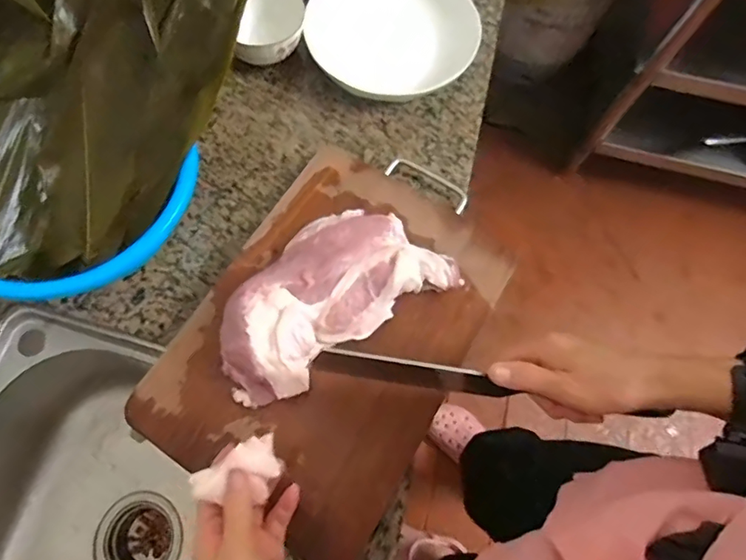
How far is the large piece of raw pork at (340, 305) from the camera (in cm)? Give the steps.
Edge pixels: (233, 400), (445, 256)
Actual size ≈ 25.6 cm
Size in the image = √((445 - 233)² + (400 - 256)²) = 256 px
Focal length ≈ 510 px
Distance = focal length · actual size / size in the image = 510 · 25.6 / 256 = 51.0 cm
